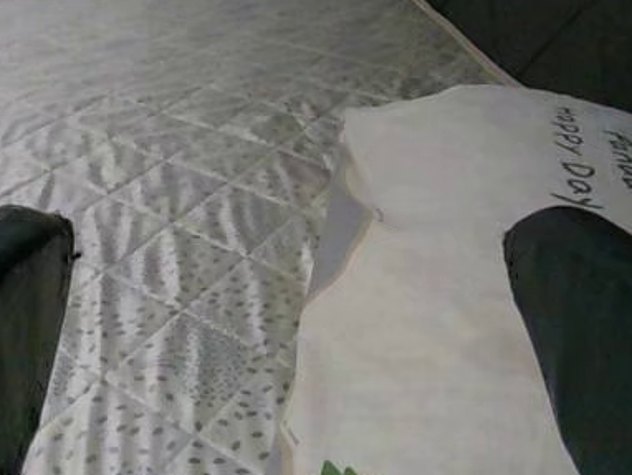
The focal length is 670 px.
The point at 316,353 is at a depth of 430mm.
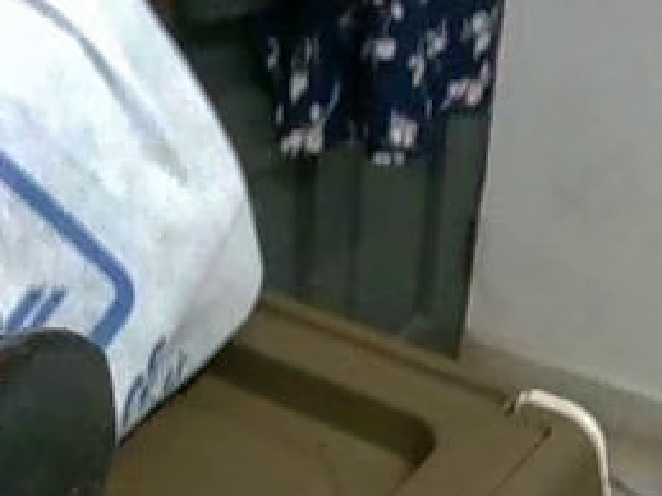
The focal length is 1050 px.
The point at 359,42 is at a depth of 925mm.
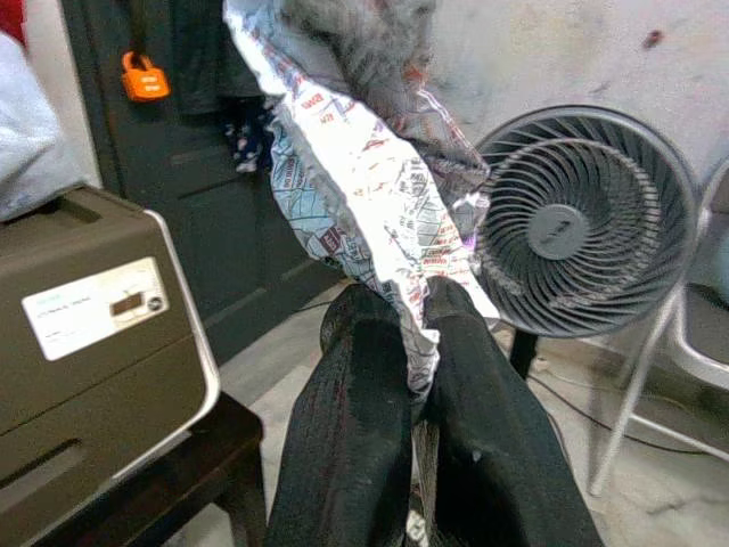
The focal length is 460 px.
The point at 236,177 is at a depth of 1082mm.
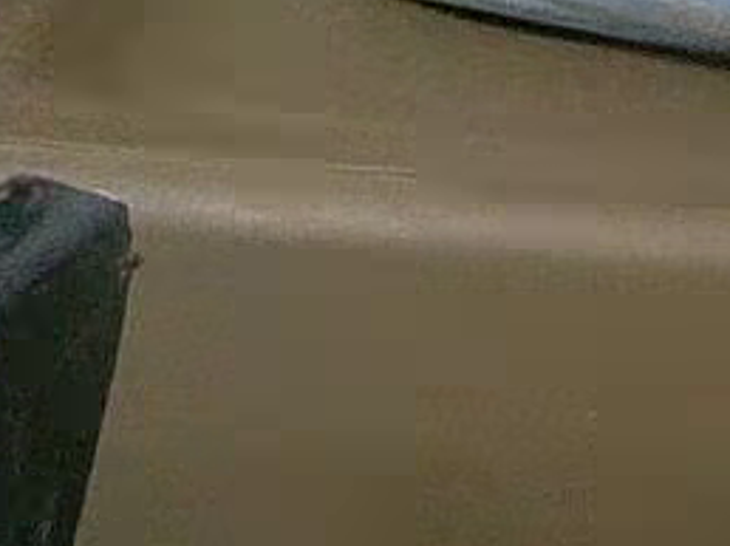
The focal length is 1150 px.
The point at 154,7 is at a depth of 305mm.
